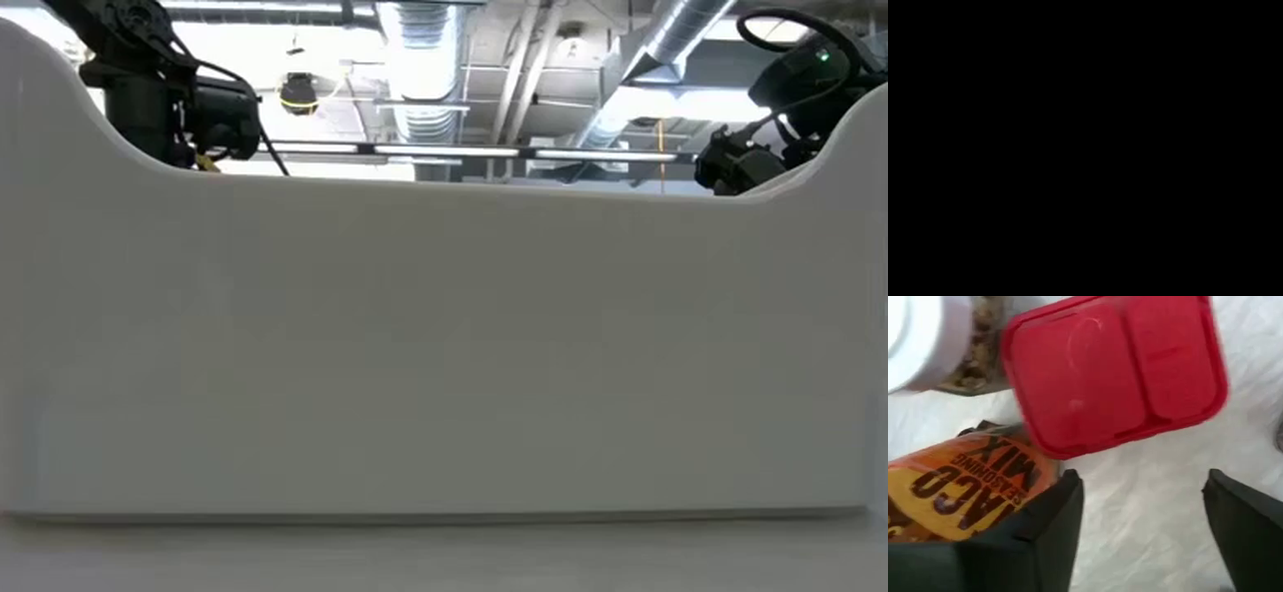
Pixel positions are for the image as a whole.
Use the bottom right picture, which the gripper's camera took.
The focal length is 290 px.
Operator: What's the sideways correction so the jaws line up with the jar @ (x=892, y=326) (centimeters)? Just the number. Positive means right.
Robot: -6
